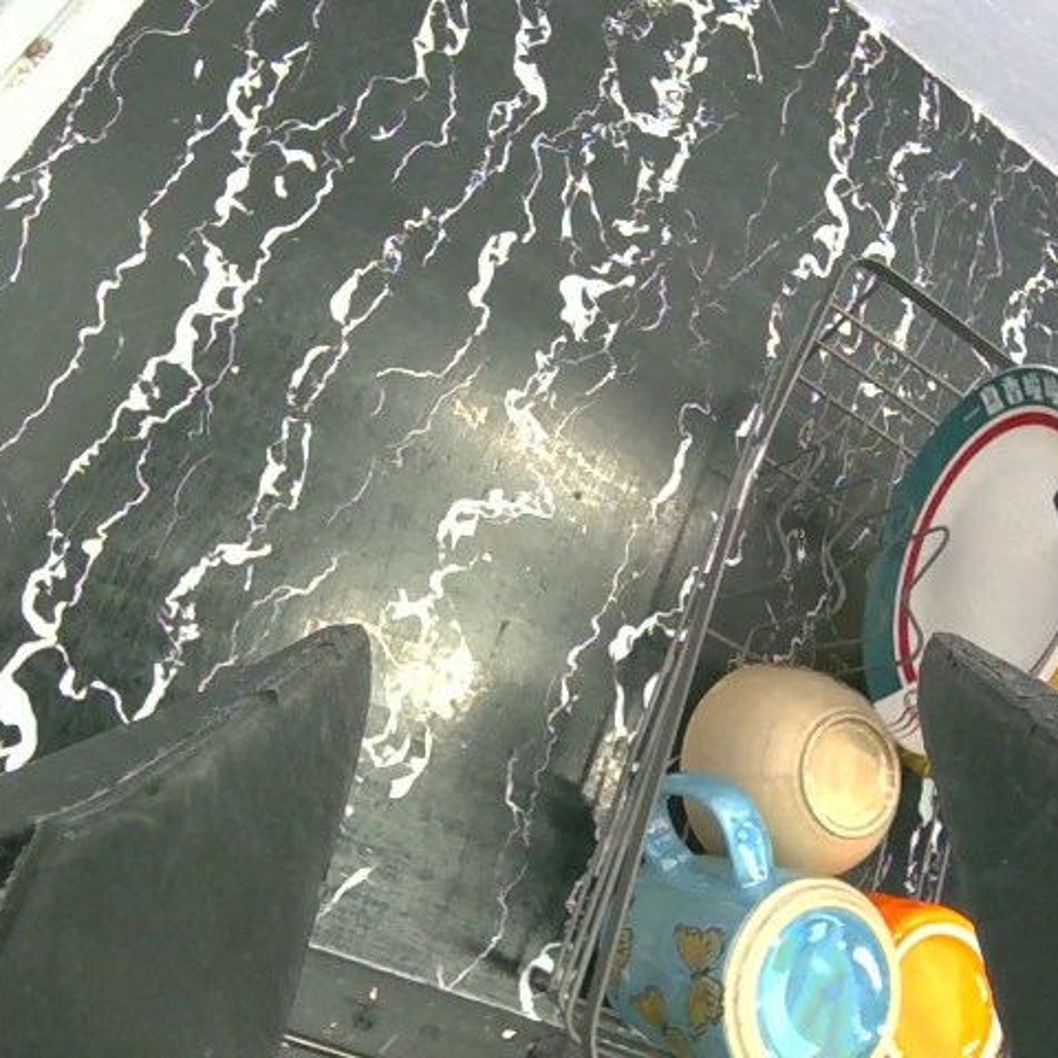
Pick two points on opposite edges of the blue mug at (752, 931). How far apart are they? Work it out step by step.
Real size ≈ 11.5 cm
Edges: (635, 900), (899, 971)
Size in pixels = sqrt((899 - 635)^2 + (971 - 900)^2) = 273 px
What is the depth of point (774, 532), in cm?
56.7
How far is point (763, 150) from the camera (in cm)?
62.9
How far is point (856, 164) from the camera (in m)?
0.667
